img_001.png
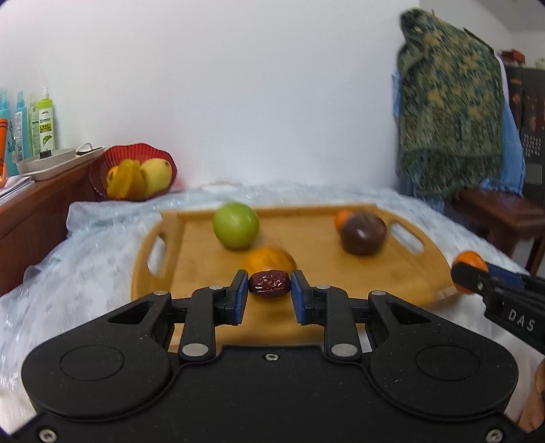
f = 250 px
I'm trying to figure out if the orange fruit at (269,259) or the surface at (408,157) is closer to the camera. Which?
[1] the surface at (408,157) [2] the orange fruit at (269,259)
2
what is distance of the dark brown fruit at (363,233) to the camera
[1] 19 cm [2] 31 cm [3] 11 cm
2
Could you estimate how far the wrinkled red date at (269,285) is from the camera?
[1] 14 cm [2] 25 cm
1
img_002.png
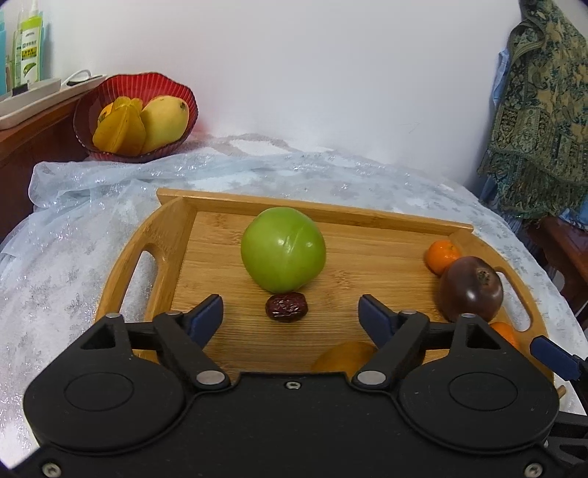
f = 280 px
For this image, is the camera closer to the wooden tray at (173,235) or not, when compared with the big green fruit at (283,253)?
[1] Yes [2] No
2
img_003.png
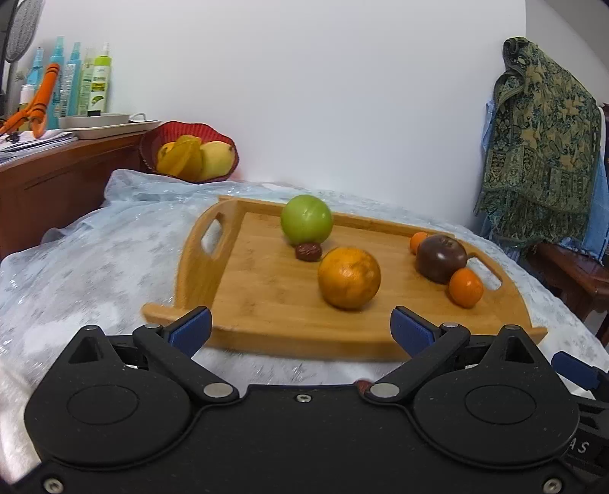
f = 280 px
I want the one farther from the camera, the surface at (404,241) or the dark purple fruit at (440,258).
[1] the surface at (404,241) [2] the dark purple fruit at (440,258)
1
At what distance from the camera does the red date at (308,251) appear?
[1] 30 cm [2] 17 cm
1
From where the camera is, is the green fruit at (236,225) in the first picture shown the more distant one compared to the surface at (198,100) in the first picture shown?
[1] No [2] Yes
1
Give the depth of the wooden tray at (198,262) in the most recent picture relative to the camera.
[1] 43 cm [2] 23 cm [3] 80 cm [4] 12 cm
2
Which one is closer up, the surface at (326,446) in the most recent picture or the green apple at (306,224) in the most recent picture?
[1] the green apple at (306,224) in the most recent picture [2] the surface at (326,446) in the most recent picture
2
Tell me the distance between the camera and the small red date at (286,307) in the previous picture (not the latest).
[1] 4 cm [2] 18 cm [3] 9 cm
2
